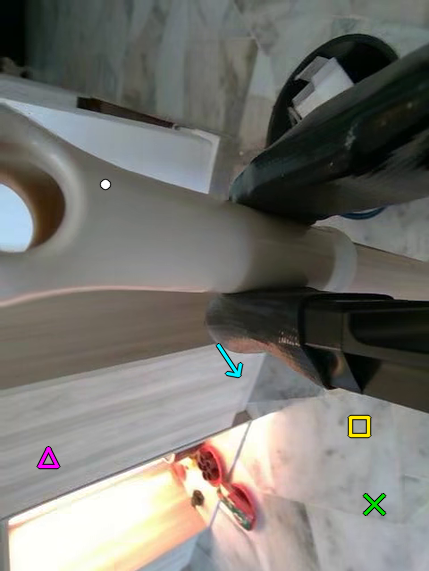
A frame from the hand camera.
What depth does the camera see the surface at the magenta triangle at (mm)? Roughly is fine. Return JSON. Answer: {"answer_mm": 824}
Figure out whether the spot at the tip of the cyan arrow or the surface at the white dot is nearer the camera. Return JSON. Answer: {"answer": "surface at the white dot"}
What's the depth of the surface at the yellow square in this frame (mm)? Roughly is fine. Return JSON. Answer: {"answer_mm": 956}
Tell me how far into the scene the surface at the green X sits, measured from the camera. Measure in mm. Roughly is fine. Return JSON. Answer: {"answer_mm": 944}
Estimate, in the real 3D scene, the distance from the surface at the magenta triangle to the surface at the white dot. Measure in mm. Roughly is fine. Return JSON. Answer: {"answer_mm": 933}
